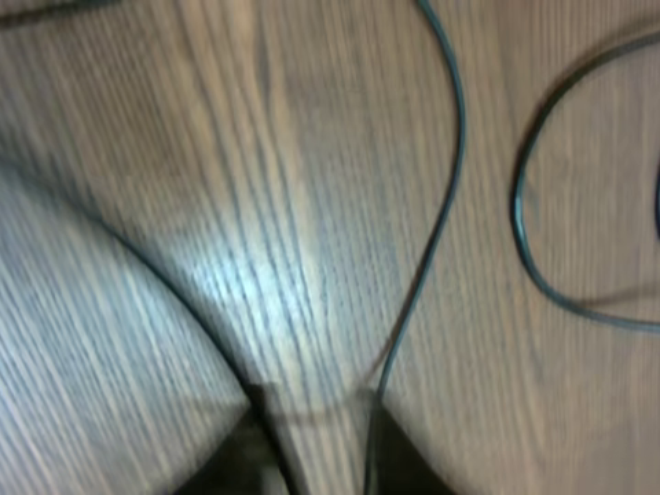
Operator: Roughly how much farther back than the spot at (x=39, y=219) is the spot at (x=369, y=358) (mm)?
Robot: 69 millimetres
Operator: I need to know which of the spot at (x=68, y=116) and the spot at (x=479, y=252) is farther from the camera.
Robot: The spot at (x=479, y=252)
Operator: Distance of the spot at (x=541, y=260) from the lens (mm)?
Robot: 244 millimetres
